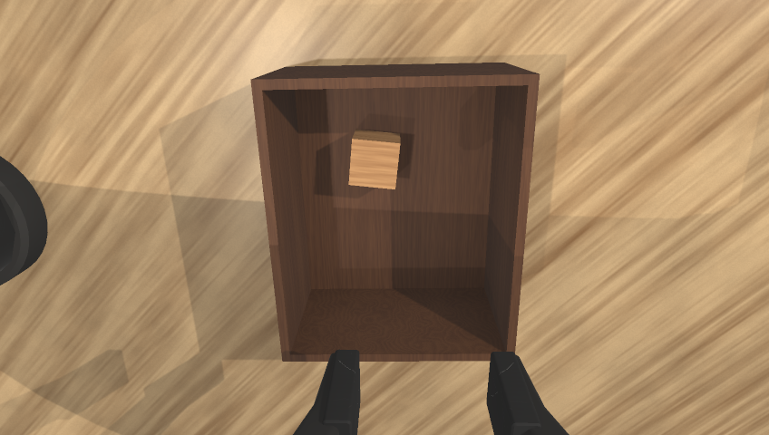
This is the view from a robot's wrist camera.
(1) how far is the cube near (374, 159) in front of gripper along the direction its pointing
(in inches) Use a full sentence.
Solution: The remaining forward travel before the fingers are even with the cube near (374, 159) is 4.9 inches.
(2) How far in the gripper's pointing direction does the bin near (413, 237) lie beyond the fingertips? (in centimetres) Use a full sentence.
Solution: Only counting the approach direction, the bin near (413, 237) is forward of the fingertip plane by 15.0 centimetres.
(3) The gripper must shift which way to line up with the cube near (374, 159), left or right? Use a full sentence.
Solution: The cube near (374, 159) lies to the gripper's left.
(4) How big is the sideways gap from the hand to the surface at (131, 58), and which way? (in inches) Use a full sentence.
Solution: The left-right offset of the surface at (131, 58) with respect to the end effector is 6.1 inches left.
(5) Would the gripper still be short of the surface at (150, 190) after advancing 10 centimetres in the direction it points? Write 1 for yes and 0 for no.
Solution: 1
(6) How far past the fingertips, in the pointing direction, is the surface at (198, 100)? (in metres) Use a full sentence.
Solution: Moving straight along its axis, the tool tip reaches the level of the surface at (198, 100) after 0.153 metres.
